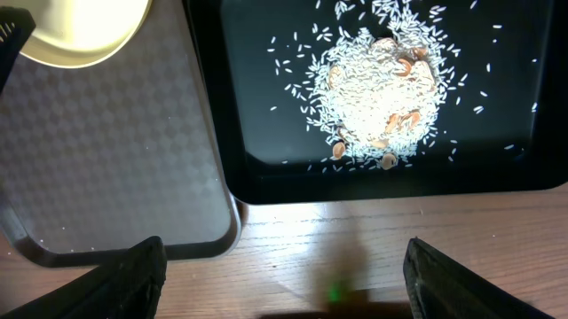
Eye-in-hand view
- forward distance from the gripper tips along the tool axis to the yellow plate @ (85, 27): 0.21 m
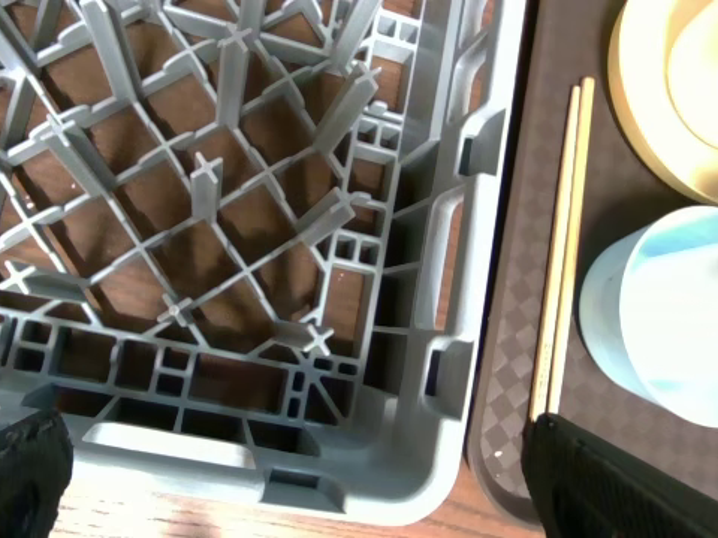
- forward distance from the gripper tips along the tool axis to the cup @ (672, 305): 0.14 m
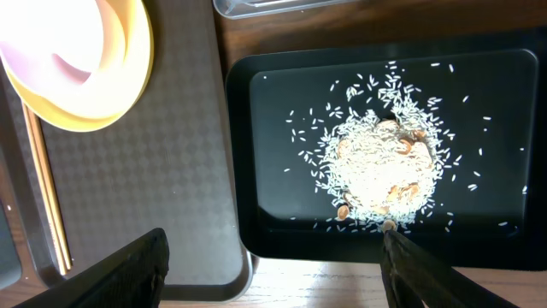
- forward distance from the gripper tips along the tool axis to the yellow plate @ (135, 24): 0.24 m
